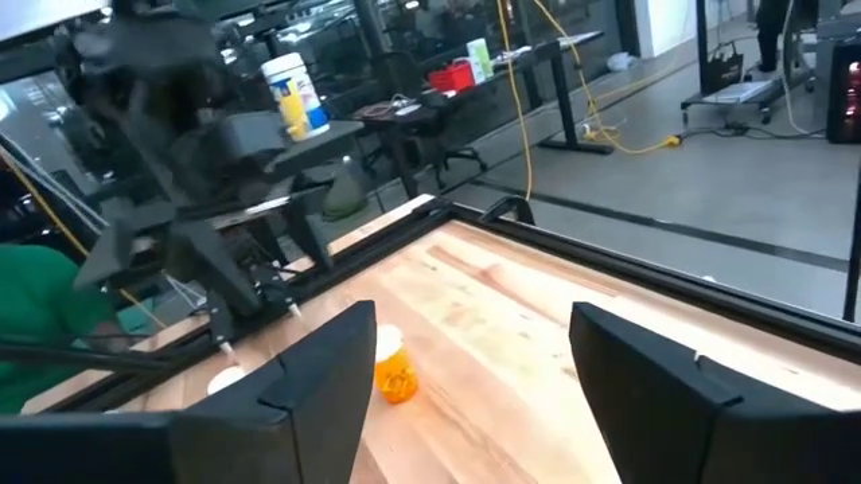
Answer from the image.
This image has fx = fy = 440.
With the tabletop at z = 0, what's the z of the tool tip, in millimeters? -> about 249 mm
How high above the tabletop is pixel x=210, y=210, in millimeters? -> about 242 mm
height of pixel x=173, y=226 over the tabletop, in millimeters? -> about 249 mm
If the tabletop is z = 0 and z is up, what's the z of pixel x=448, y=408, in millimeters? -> about 0 mm
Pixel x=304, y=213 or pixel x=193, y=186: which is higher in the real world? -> pixel x=193, y=186
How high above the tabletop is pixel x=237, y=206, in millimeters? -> about 234 mm
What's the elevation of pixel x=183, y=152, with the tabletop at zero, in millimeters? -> about 286 mm
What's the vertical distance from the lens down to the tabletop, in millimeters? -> about 317 mm
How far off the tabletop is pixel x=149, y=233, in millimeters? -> about 250 mm
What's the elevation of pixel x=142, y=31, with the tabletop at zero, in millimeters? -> about 369 mm
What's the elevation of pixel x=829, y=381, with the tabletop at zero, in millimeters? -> about 0 mm
